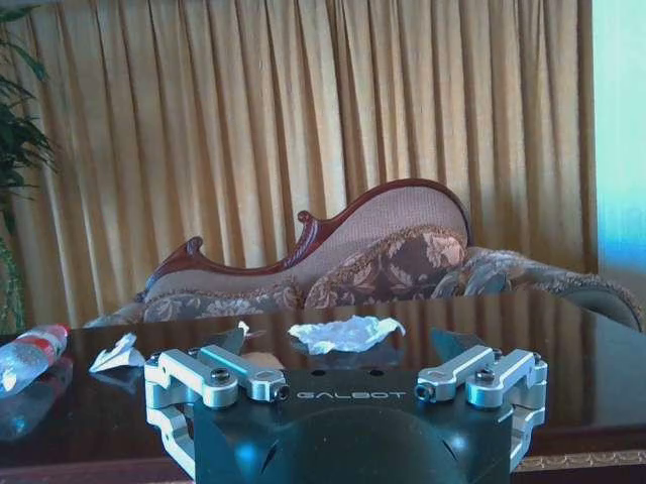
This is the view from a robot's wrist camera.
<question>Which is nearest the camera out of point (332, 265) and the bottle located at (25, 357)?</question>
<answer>the bottle located at (25, 357)</answer>
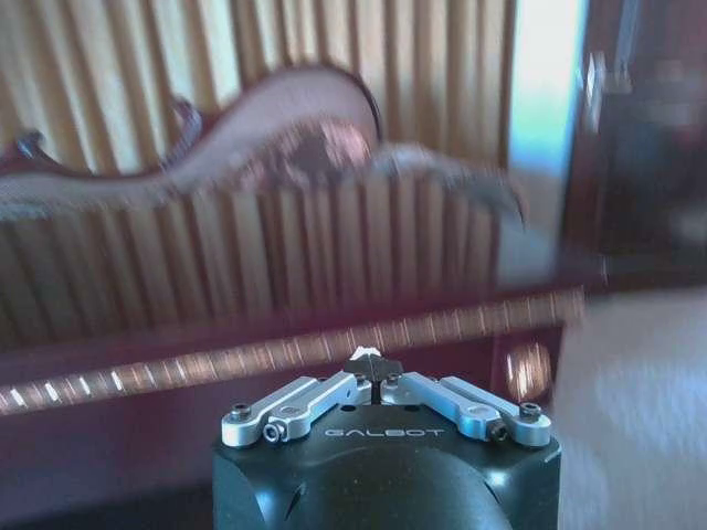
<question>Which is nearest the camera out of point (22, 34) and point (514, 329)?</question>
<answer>point (514, 329)</answer>
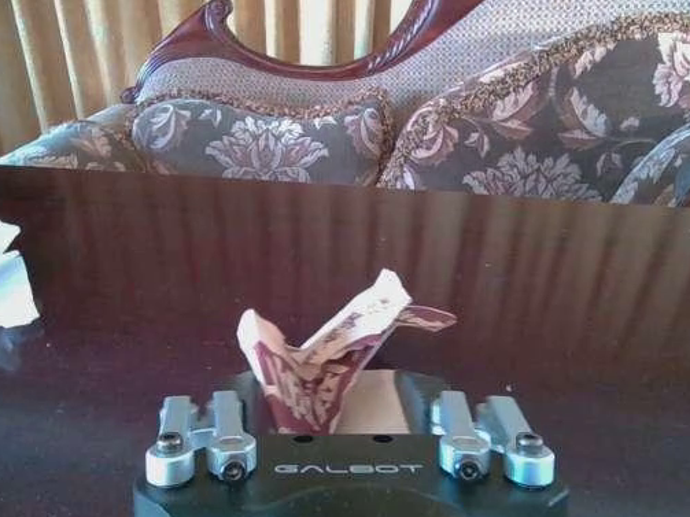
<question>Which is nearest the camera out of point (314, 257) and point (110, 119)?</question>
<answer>point (314, 257)</answer>
